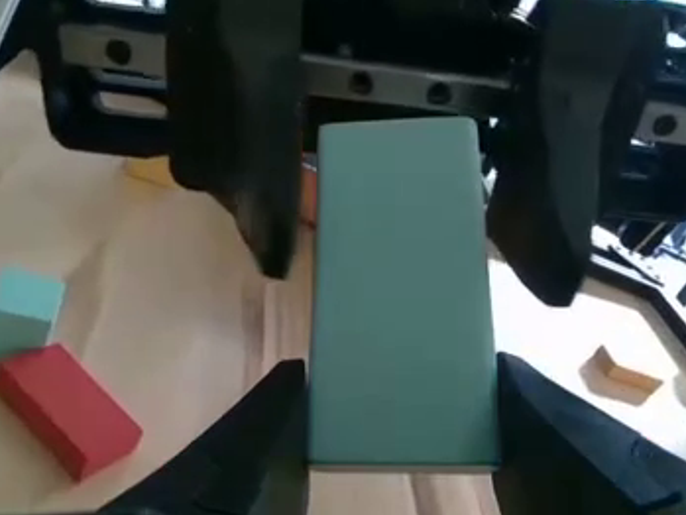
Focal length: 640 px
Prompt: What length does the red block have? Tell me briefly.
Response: Around 63 mm, longest side.

